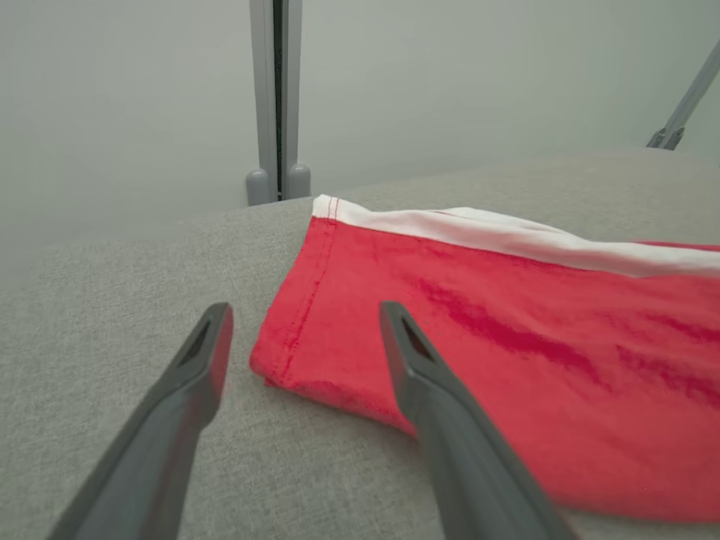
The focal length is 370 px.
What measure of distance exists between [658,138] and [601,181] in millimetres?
848

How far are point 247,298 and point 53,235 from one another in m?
0.50

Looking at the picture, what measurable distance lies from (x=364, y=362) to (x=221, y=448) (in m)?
0.07

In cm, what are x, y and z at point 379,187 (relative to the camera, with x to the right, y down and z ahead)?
(1.7, -7.5, 34.7)

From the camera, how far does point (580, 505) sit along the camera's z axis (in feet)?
0.44

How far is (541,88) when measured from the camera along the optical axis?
2.465ft

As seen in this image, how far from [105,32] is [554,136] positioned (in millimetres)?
850

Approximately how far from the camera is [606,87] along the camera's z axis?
82.3 centimetres

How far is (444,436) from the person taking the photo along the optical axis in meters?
0.07

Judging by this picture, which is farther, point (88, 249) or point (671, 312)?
point (88, 249)

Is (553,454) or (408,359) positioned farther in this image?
(553,454)

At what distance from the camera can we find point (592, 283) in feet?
0.72

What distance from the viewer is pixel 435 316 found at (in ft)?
0.66

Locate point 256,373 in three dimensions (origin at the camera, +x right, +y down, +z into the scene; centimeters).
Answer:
(-5.0, 5.0, 17.1)

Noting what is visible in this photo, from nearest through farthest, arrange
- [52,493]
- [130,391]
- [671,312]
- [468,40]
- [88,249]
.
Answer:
1. [52,493]
2. [130,391]
3. [671,312]
4. [88,249]
5. [468,40]

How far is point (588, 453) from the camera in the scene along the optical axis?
146 mm

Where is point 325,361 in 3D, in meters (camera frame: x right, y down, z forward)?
(-0.016, 0.042, 0.164)

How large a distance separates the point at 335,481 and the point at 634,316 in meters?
0.17

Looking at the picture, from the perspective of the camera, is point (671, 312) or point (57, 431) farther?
point (671, 312)

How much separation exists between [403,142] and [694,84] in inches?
30.94

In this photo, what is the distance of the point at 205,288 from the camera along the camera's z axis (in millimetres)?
214

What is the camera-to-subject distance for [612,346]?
182mm

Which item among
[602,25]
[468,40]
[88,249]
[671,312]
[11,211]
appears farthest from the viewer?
[602,25]
